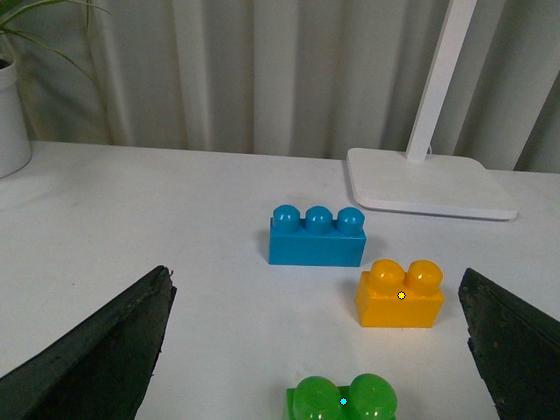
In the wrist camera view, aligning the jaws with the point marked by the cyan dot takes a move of 2.8 centimetres right and 13.2 centimetres down.
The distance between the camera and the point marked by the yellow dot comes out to 28.4 centimetres.
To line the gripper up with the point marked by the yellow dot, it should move 9.0 centimetres right and 13.2 centimetres down.
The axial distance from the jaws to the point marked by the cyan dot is 4.4 centimetres.
